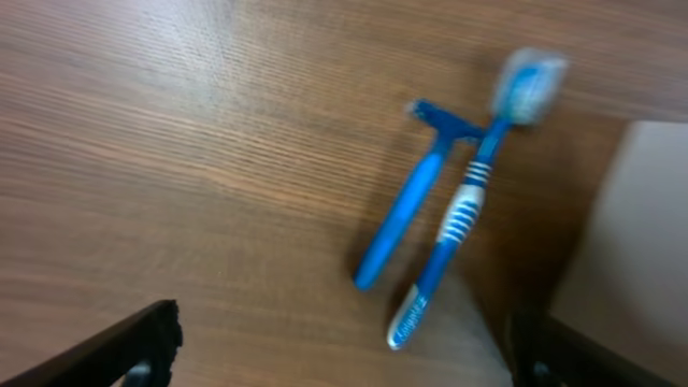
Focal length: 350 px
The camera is 19.3 centimetres above the work surface.
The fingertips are 11.1 centimetres off the work surface.
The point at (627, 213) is 2.3 centimetres above the work surface.
